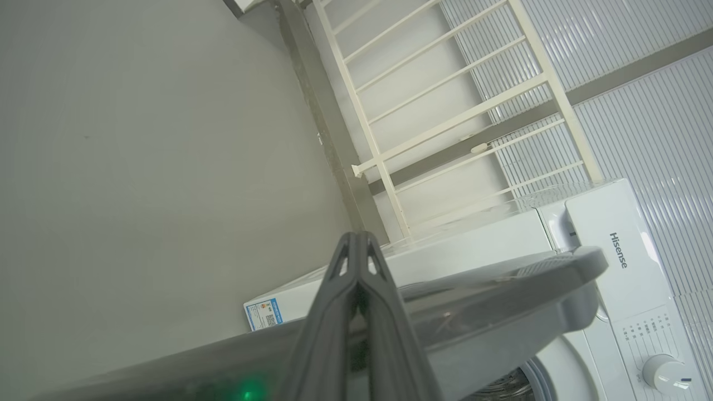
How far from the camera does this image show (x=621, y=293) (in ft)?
0.866

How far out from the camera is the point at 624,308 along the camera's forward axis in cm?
26.4

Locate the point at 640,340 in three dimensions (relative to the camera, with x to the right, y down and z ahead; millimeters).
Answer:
(286, 126, 261)

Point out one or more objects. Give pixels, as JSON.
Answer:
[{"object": "control knob", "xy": [663, 373]}, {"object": "blue sticker", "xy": [264, 314]}, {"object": "pale rack", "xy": [445, 122]}]

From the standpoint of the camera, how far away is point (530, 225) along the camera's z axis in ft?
0.923

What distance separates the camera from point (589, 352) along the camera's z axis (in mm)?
272

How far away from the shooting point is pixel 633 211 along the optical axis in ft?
0.857

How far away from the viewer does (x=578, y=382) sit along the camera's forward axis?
0.907 feet

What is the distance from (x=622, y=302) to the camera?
26.4 centimetres

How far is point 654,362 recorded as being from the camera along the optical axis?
9.98 inches
